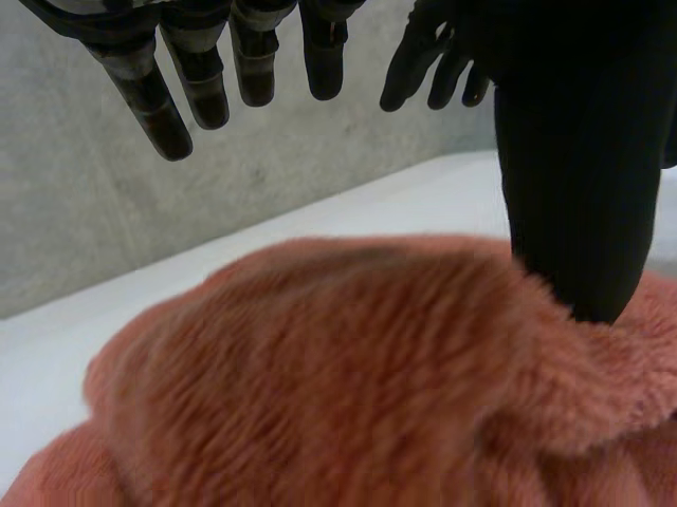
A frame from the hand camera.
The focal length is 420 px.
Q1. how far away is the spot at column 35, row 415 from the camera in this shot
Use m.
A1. 0.25 m

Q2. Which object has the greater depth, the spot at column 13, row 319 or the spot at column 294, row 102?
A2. The spot at column 294, row 102

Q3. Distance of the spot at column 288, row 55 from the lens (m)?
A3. 0.67 m

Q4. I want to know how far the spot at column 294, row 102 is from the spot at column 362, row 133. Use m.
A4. 0.15 m

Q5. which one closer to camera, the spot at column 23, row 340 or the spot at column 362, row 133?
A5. The spot at column 23, row 340

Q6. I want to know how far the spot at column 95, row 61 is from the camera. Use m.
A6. 0.52 m

